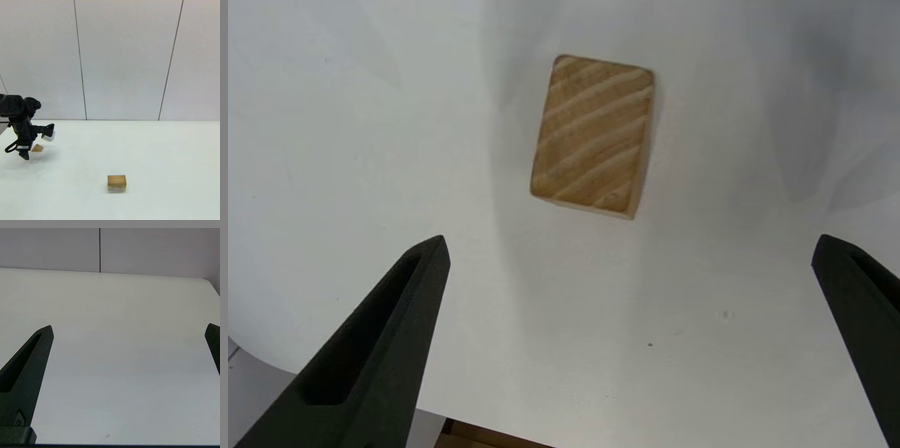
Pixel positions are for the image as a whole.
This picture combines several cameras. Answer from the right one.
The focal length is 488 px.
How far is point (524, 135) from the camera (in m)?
0.139
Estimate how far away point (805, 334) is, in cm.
17.2
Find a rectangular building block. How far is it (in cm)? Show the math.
Pixel: (593, 137)
Edges: (580, 208), (610, 62)
Span in pixels = sqrt((610 - 580)^2 + (208 - 62)^2) = 149 px
Real span: about 3.6 cm
Distance = focal length * real span / span in pixels = 488 * 3.6 / 149 = 11.8 cm
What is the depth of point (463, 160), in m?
0.152
